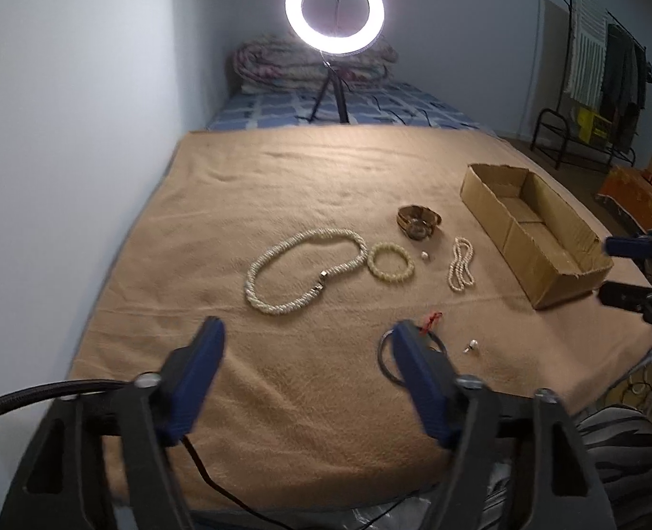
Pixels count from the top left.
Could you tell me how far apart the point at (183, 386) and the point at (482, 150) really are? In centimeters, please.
Measured in 3D, the distance from the point at (183, 386) to the point at (482, 150) is 82.0 centimetres.
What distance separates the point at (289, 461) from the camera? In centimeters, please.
The range from the camera to the point at (289, 461) is 18.8 centimetres.
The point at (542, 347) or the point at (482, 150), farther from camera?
When the point at (542, 347) and the point at (482, 150) are compared by camera distance, the farther is the point at (482, 150).
